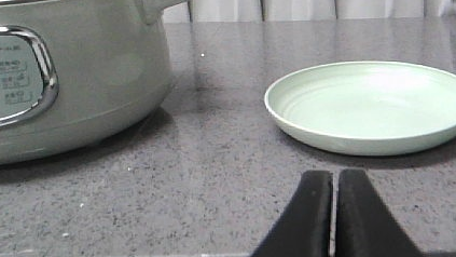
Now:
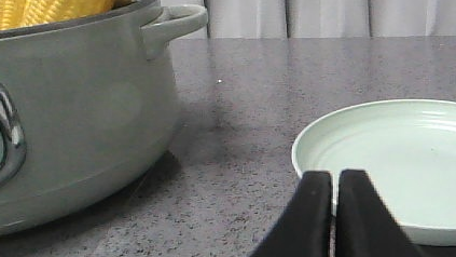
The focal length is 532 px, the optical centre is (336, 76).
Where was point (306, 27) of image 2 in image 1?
[279, 11]
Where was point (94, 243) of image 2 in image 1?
[110, 164]
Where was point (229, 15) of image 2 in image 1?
[209, 2]
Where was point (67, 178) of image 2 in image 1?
[89, 112]
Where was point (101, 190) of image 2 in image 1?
[114, 125]
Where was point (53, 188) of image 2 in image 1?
[78, 119]
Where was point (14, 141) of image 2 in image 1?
[50, 83]
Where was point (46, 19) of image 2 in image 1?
out of view
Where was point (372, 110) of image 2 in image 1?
[331, 70]
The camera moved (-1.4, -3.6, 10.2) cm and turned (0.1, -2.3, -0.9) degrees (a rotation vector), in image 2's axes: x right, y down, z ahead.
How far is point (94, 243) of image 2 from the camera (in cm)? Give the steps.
Match in image 1: (110, 164)
Lens distortion: small
With the camera's turn undone = (110, 164) rotated by (-0.1, 2.3, 0.9) degrees = (133, 160)
Shift in y = 160 - 243 = -83 px
Pixels from centre = 160 - 76 = 84 px
Depth = (focal length × move down - pixels from centre × move ahead) / shift = (532 × (-3.6) - 84 × 10.2) / (-83) = (-1915.2 - 856.8) / (-83) = -2772 / (-83) = 33.4 cm
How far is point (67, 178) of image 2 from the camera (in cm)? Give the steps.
Match in image 1: (89, 112)
Lens distortion: small
With the camera's turn undone = (89, 112) rotated by (-0.1, 2.3, 0.9) degrees = (114, 109)
Shift in y = 109 - 178 = -69 px
Pixels from centre = 109 - 76 = 33 px
Depth = (focal length × move down - pixels from centre × move ahead) / shift = (532 × (-3.6) - 33 × 10.2) / (-69) = (-1915.2 - 336.6) / (-69) = -2251.8 / (-69) = 32.6 cm
